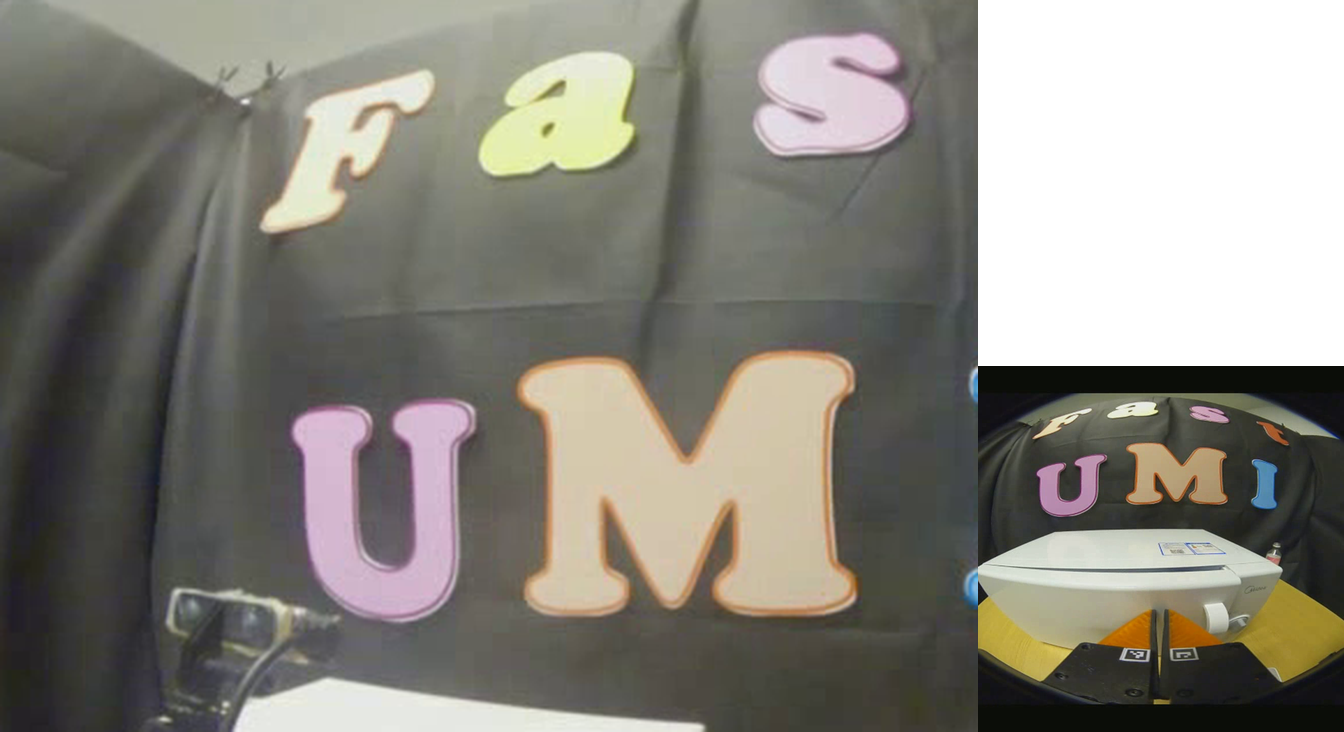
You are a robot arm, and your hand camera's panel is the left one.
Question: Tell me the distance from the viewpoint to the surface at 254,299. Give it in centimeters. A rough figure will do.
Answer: 112 centimeters

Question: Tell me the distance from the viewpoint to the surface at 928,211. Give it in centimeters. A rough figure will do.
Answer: 74 centimeters

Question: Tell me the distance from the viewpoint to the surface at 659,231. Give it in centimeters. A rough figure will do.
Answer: 87 centimeters

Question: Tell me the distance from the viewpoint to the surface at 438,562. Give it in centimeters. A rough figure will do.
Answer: 87 centimeters

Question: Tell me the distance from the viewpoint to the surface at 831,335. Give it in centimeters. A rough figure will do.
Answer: 75 centimeters

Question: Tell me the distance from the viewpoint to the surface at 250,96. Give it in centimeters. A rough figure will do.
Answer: 135 centimeters

